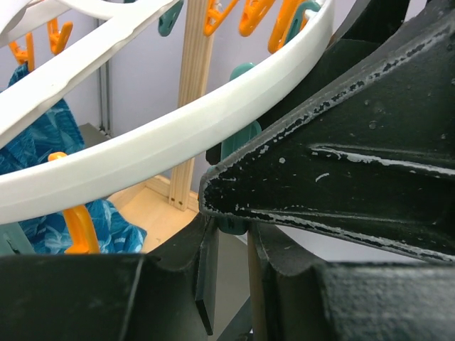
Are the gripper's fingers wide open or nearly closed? Nearly closed
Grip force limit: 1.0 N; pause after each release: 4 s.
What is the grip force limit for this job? 1.0 N
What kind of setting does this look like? Indoors, near a pale wall
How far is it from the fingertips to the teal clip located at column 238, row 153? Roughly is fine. 3 inches
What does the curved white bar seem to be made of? The curved white bar seems to be made of smooth plastic.
